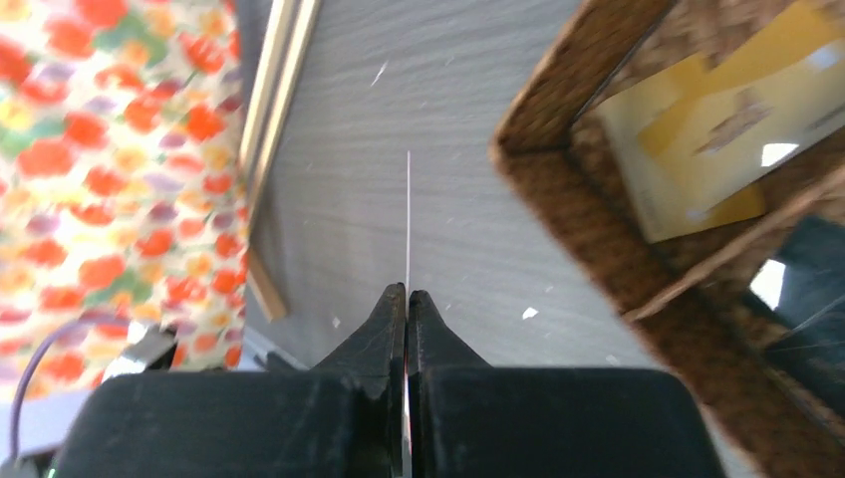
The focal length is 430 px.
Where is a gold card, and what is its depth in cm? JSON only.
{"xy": [764, 107], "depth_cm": 19.5}
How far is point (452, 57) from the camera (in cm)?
31.8
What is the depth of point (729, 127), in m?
0.206
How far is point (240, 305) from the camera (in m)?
0.545
